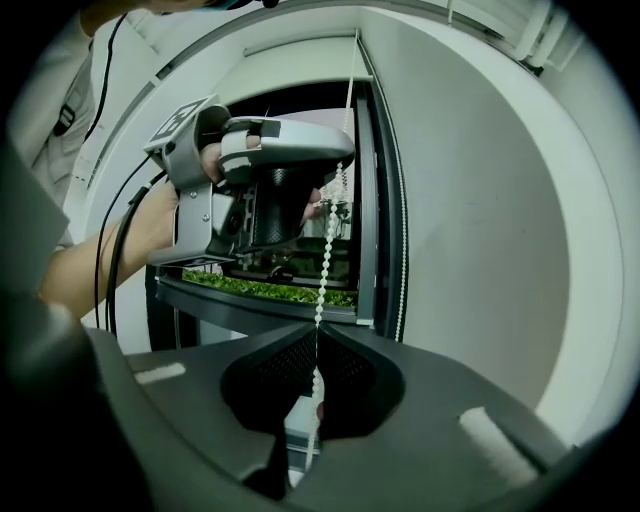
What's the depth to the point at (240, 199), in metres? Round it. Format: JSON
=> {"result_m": 0.13}
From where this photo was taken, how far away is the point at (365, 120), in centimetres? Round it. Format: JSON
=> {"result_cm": 33}
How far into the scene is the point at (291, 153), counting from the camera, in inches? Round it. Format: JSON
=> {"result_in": 4}
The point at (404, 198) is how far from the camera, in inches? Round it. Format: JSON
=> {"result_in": 10}
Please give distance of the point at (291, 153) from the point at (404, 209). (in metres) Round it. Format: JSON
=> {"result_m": 0.23}
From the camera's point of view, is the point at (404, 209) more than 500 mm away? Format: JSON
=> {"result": false}
